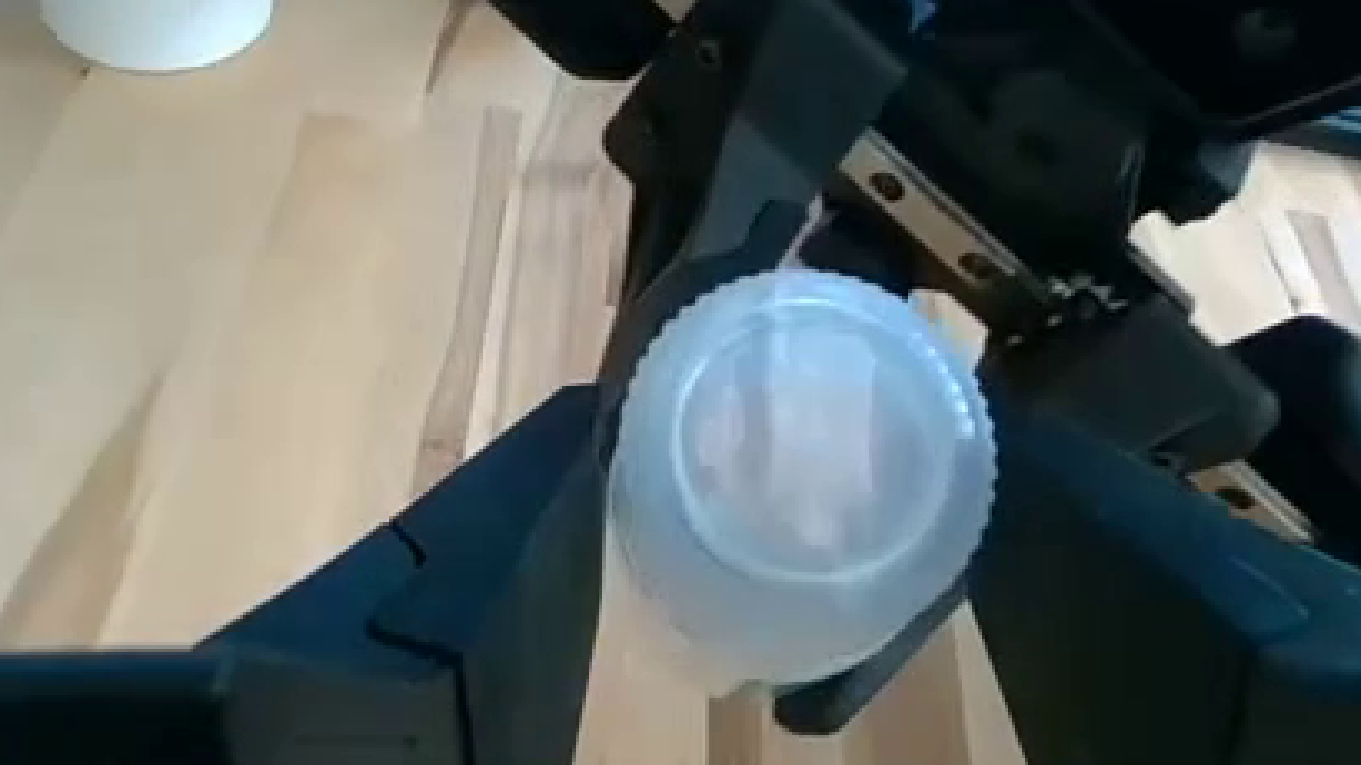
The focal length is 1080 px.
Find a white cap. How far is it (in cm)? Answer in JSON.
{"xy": [806, 434], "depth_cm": 9.0}
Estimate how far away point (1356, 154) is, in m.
0.613
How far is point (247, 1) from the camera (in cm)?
45.4
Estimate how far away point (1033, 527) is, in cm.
8.5
